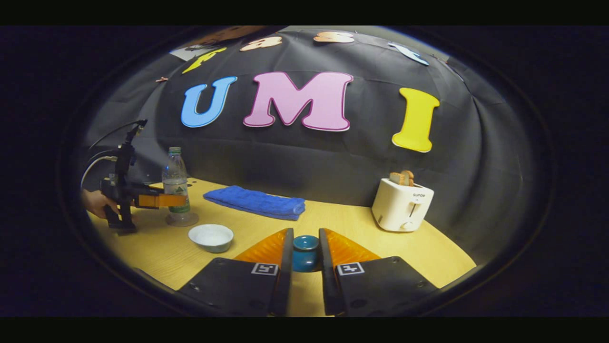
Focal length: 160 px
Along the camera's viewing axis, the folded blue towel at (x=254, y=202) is 49.3cm out.
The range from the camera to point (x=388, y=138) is 49.6cm.
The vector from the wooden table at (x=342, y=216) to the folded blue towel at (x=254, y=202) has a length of 30.3cm.
